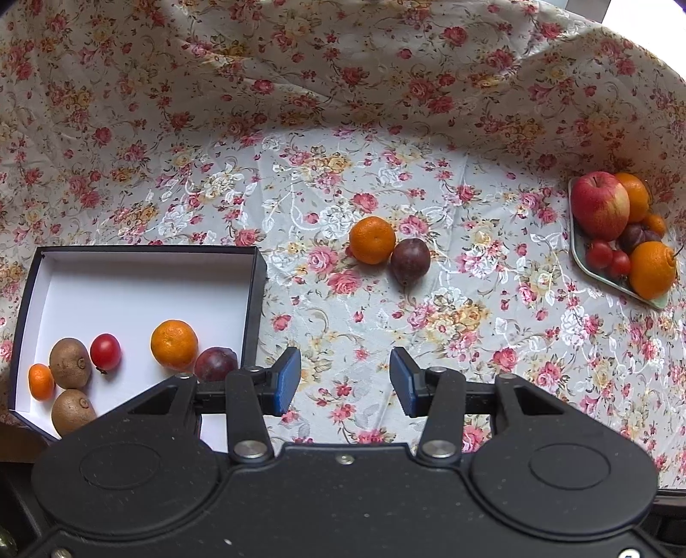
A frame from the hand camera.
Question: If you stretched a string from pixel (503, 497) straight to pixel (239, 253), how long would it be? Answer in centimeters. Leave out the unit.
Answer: 24.8

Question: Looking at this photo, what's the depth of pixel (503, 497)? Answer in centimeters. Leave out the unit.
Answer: 4.3

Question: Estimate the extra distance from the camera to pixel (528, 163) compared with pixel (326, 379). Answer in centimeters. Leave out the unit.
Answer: 7.8

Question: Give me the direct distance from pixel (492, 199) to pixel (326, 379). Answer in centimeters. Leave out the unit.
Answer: 24.7

